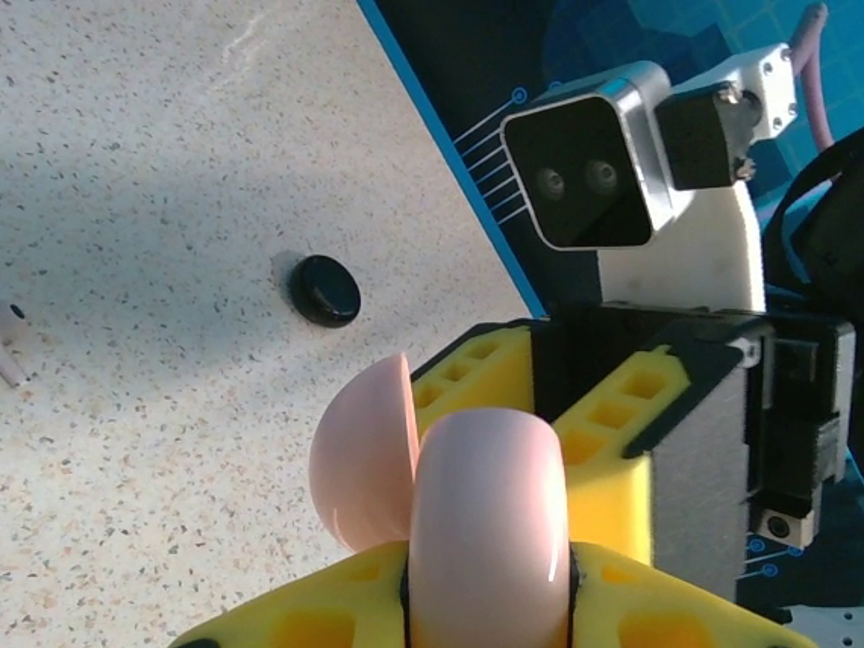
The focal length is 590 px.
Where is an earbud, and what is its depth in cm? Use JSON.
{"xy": [12, 324], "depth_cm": 21.8}
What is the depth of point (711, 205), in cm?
15.8
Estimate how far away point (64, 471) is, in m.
0.224
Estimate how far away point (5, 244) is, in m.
0.241
